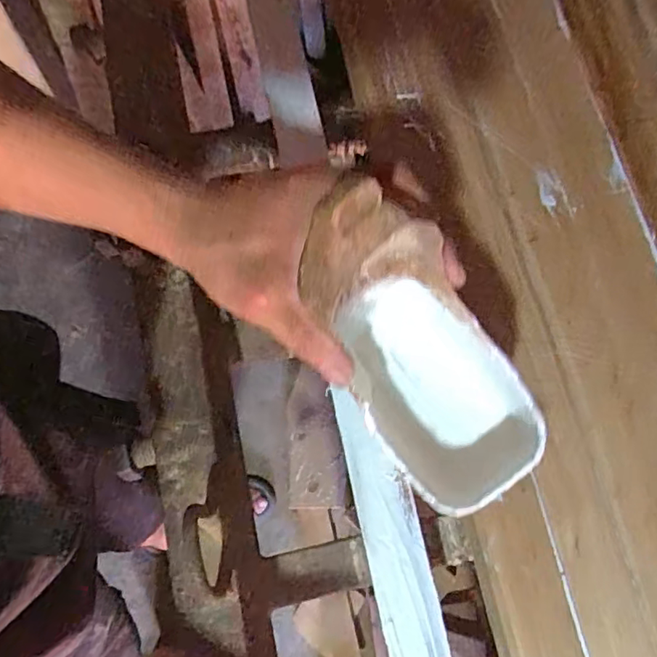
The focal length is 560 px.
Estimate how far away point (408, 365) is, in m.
0.29
